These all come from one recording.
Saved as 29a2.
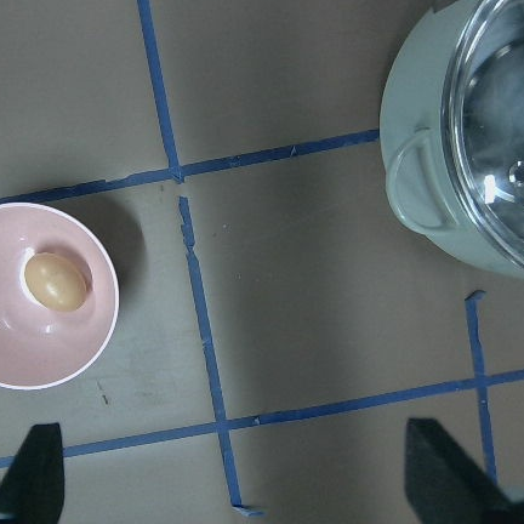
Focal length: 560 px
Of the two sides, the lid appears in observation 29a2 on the right.
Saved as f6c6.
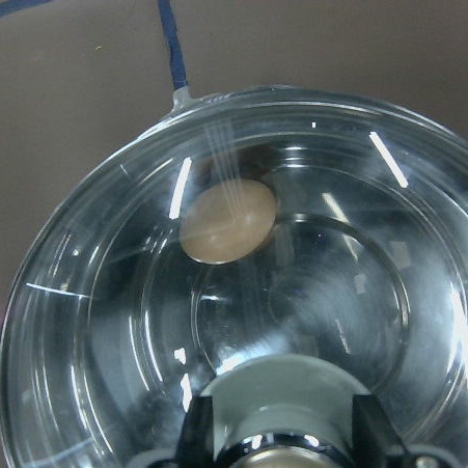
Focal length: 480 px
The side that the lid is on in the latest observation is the right.
